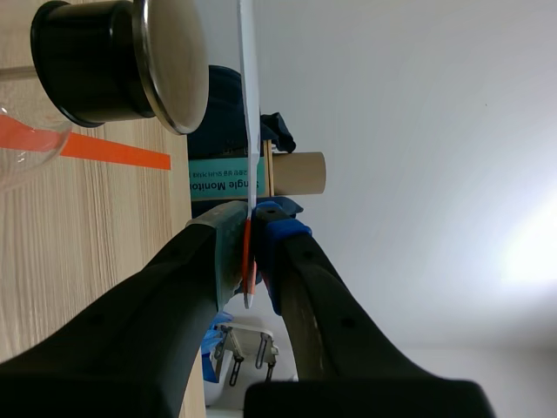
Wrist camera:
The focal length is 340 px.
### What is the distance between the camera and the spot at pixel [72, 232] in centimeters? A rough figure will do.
26

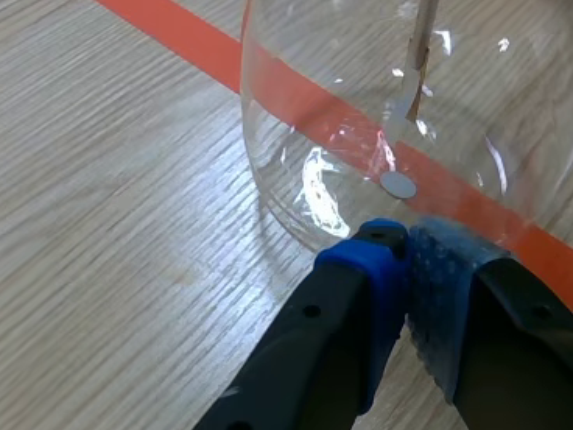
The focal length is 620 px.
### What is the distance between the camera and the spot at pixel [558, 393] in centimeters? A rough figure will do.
8

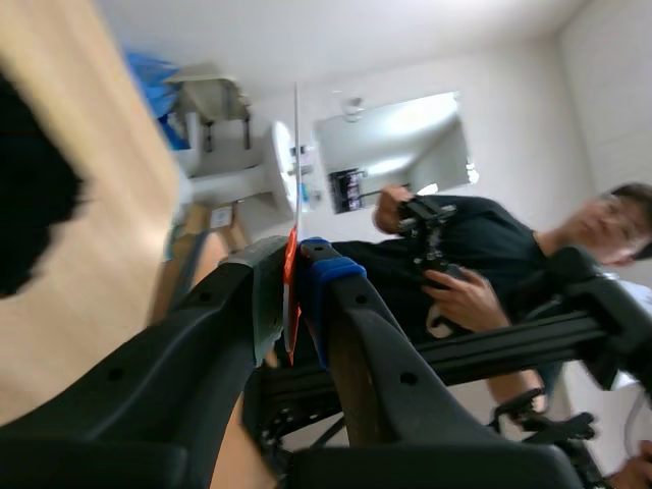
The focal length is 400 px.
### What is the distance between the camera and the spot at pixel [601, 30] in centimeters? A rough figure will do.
188

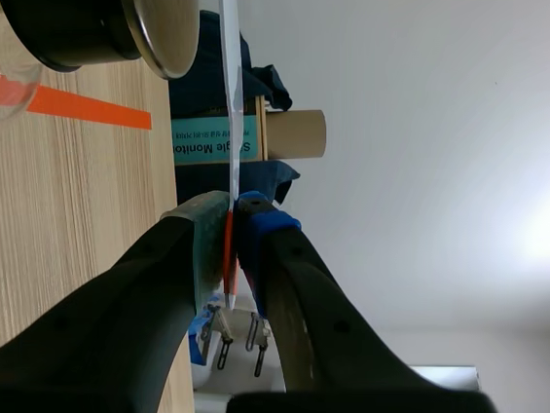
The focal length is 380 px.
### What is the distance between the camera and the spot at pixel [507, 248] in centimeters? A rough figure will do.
154

